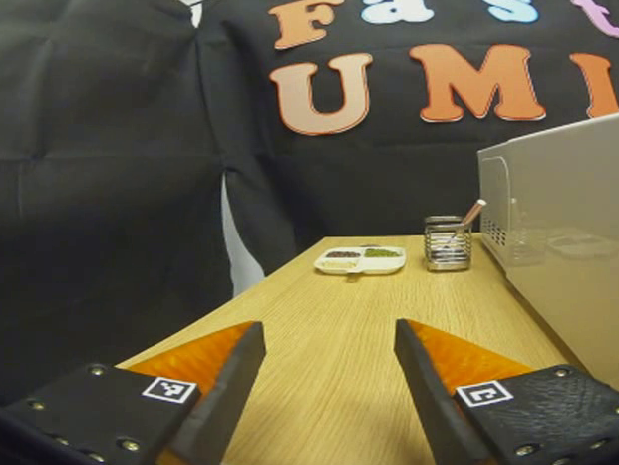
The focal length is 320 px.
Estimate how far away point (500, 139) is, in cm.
80.7
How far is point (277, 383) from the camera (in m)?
0.24
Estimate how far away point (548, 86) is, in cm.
71.3
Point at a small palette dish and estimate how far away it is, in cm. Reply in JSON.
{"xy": [374, 258], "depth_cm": 59.2}
